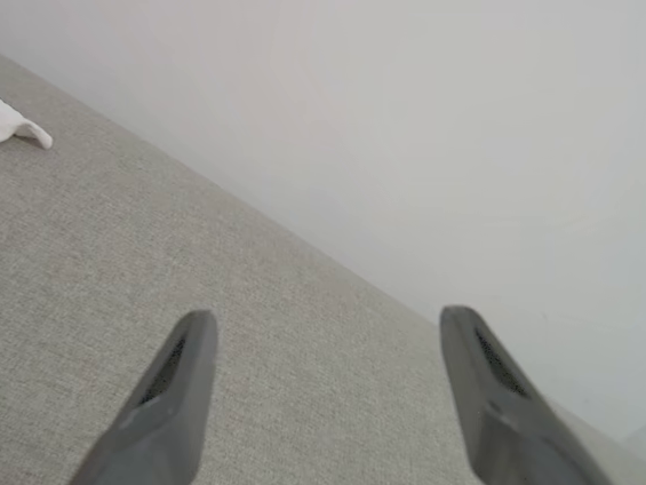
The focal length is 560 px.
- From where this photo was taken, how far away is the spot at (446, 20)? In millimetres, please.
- 515 mm
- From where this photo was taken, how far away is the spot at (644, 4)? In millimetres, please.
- 510 mm
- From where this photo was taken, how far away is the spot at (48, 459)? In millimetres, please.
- 206 mm
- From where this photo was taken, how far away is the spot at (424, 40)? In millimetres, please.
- 525 mm
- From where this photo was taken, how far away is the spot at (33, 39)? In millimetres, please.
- 514 mm
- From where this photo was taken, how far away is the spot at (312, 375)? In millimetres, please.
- 312 mm
